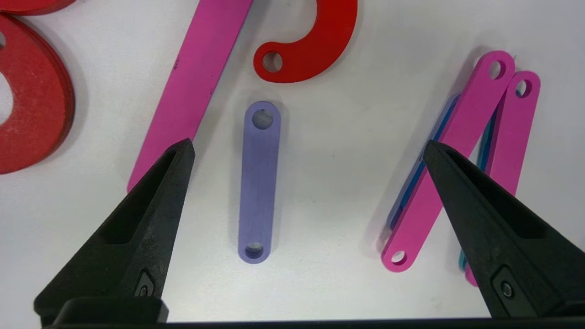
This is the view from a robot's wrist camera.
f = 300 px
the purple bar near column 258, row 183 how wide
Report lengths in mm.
Roughly 18 mm.
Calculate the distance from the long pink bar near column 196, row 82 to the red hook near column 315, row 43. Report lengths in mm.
Roughly 58 mm.
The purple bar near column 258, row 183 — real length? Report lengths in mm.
Roughly 87 mm.
